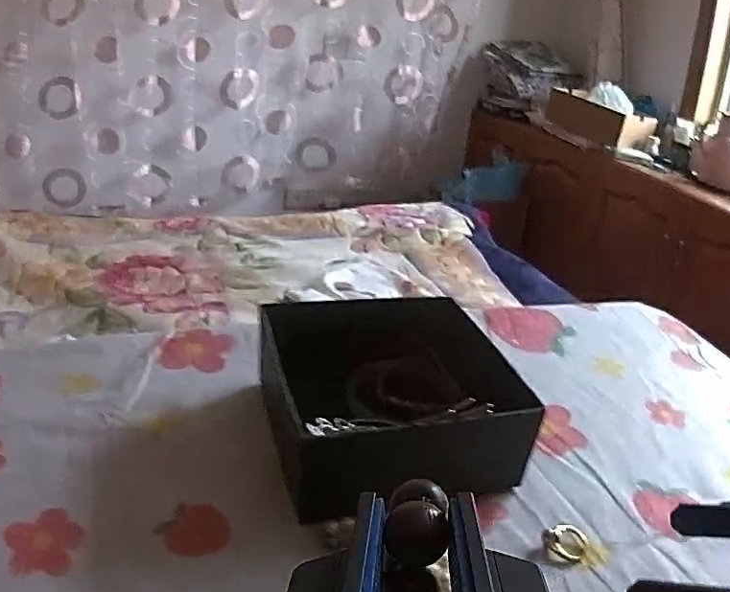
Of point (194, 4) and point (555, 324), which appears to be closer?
point (555, 324)

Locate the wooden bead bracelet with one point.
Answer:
(414,526)

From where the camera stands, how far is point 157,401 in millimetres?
349

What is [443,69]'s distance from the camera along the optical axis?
7.260 feet

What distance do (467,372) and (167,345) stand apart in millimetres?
212

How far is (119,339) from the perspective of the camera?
40.7 centimetres

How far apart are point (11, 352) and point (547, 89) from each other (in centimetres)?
216.5

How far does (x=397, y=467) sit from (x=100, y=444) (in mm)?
173

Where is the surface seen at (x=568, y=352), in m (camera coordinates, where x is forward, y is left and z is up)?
(0.461, -0.165, -0.045)

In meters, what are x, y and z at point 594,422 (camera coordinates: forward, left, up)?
(0.375, -0.156, -0.085)

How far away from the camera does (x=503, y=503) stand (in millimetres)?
300

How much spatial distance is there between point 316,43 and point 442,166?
0.74 meters

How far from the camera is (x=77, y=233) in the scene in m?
1.26

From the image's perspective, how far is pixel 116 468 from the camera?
0.29m

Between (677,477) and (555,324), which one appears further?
(555,324)

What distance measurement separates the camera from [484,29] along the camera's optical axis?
2214 millimetres

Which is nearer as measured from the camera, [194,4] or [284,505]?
[284,505]

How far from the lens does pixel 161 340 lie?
1.355ft
